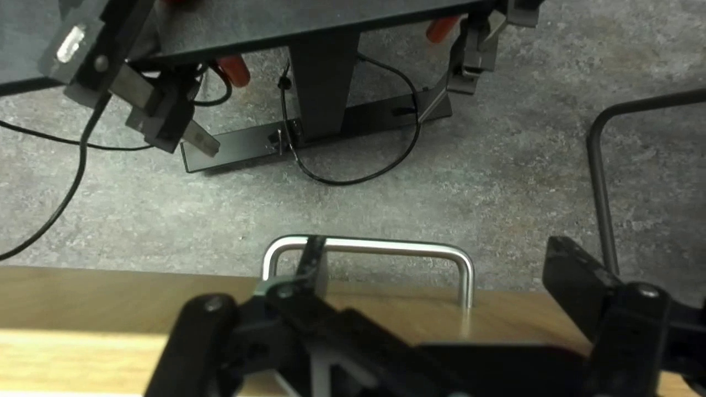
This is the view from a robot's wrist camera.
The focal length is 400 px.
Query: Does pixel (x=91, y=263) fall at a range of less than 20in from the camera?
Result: no
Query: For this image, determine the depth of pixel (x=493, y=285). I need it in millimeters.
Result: roughly 954mm
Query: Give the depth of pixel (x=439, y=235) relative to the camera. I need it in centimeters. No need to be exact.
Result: roughly 96cm
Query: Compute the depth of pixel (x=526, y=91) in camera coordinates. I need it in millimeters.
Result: roughly 1007mm
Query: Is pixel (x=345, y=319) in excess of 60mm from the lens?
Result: yes
